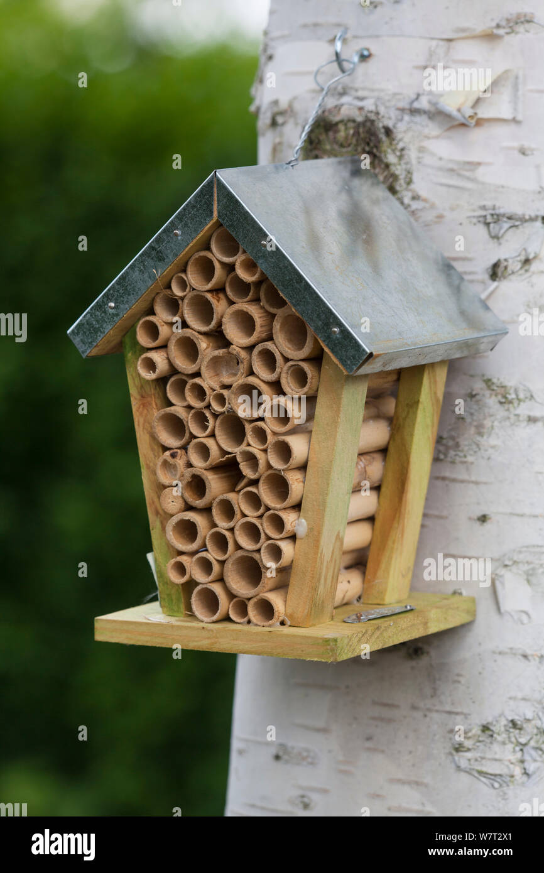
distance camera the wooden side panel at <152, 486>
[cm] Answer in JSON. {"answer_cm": 66}
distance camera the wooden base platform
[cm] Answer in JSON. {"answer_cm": 61}
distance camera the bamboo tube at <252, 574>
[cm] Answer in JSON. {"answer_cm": 64}
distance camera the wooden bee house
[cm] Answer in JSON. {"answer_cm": 62}
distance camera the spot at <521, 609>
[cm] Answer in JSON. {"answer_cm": 69}
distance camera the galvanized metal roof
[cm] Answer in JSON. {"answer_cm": 62}
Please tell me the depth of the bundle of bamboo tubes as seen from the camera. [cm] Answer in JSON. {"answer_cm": 64}
